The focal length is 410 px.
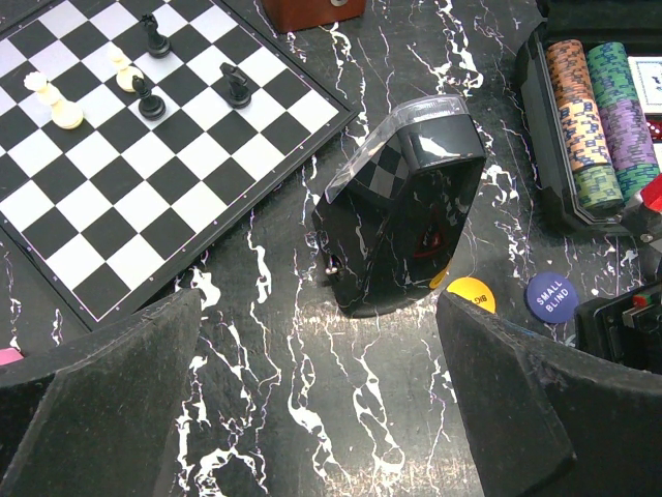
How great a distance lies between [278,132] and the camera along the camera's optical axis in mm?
383

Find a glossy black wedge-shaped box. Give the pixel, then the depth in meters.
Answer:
[409, 207], 0.211 meters

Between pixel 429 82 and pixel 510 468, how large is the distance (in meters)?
0.41

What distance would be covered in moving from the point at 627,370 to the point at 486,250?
0.999 feet

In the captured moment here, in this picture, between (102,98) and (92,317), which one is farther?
(102,98)

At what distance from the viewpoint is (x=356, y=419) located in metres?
0.34

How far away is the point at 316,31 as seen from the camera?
44.3 centimetres

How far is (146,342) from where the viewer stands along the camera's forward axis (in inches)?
3.66

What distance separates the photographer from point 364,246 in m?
0.26

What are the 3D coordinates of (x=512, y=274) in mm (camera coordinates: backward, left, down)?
(-378, -177, 22)

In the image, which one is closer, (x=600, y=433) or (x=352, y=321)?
(x=600, y=433)

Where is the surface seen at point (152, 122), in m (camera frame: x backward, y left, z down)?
(-0.378, 0.160, -0.121)

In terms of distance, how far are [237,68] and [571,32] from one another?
33.4 cm

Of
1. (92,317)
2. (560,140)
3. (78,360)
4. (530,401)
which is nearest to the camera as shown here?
(78,360)

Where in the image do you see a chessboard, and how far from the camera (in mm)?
(124, 155), 367 mm

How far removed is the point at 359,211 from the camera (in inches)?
10.18

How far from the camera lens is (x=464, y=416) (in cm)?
13.3

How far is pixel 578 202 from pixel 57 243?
451mm

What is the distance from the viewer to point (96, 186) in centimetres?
35.8
